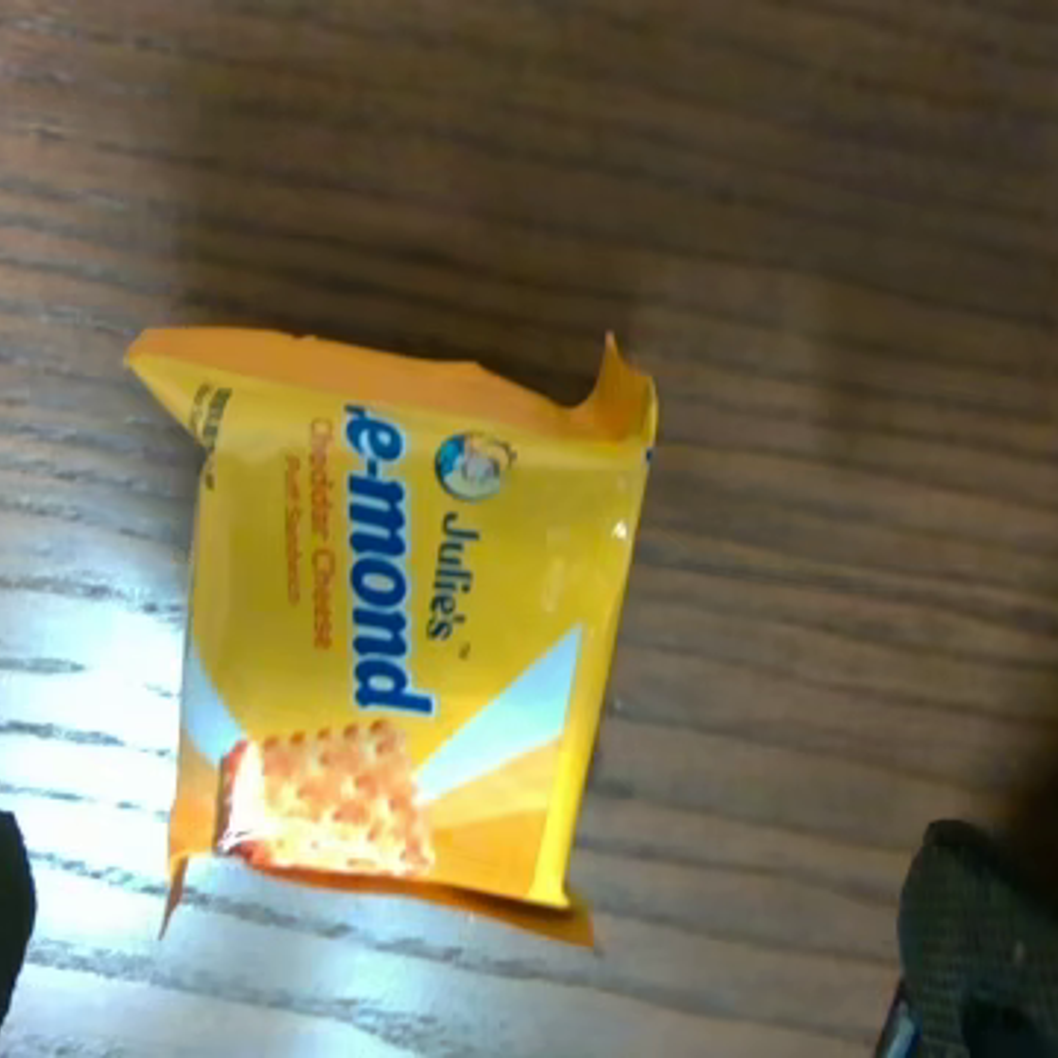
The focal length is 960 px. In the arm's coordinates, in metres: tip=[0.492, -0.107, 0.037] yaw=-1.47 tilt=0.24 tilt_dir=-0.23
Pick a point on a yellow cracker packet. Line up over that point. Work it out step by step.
Yellow cracker packet: pixel (395, 665)
Spot straight below the gripper: (440, 788)
Offset right in the image ≈ -0.005 m
Offset up in the image ≈ 0.016 m
Image right, in the arm's axes = (cos(yaw), sin(yaw)) = (cos(-1.47), sin(-1.47)) = (0.101, -0.995)
Image up, in the arm's axes = (-sin(yaw), cos(yaw)) = (0.995, 0.101)
Move = offset right · image right + offset up · image up = -0.005 · (0.101, -0.995) + 0.016 · (0.995, 0.101) = (0.015, 0.007) m
New position = tip + move = (0.492, -0.107) + (0.015, 0.007) = (0.507, -0.100) m
Length of the move = √(0.015² + 0.007²) = 0.017 m
Lined up before moving (within 0.02 m)? 0.017 < 0.02, so yes
